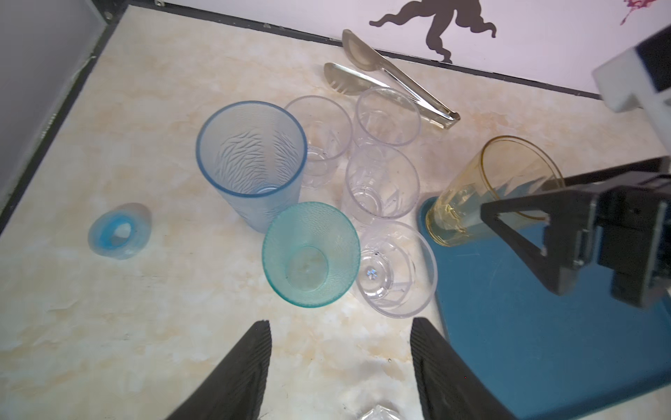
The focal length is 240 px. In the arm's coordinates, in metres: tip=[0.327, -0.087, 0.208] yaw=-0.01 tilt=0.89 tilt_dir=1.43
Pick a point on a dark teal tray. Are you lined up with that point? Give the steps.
Dark teal tray: pixel (567, 355)
Going straight down, the gripper lands at: (310, 320)
Offset right in the image: about 0.332 m
Offset up in the image: about -0.044 m
Image right, in the arm's axes = (cos(yaw), sin(yaw)) = (cos(-0.01), sin(-0.01)) = (1.000, -0.010)
Image up, in the arm's axes = (-sin(yaw), cos(yaw)) = (0.010, 1.000)
Move = offset right * image right + offset up * image up = 0.332 * (1.000, -0.010) + (-0.044) * (0.010, 1.000) = (0.332, -0.047) m
New position = tip + move = (0.327, -0.087) + (0.332, -0.047) = (0.659, -0.134) m
Length of the move = sqrt(0.332^2 + (-0.047)^2) = 0.335 m
Lined up (within 0.02 m)? 0.335 >= 0.02, so no
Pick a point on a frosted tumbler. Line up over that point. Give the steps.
Frosted tumbler: pixel (250, 145)
Going straight down, the gripper lands at: (310, 320)
Offset right in the image: about -0.072 m
Offset up in the image: about 0.152 m
Image right, in the arm's axes = (cos(yaw), sin(yaw)) = (cos(-0.01), sin(-0.01)) = (1.000, -0.010)
Image up, in the arm's axes = (-sin(yaw), cos(yaw)) = (0.010, 1.000)
Move = offset right * image right + offset up * image up = -0.072 * (1.000, -0.010) + 0.152 * (0.010, 1.000) = (-0.070, 0.153) m
New position = tip + move = (0.327, -0.087) + (-0.070, 0.153) = (0.257, 0.066) m
Length of the move = sqrt((-0.070)^2 + 0.153^2) = 0.168 m
Already lined up (within 0.02 m)? 0.168 >= 0.02, so no
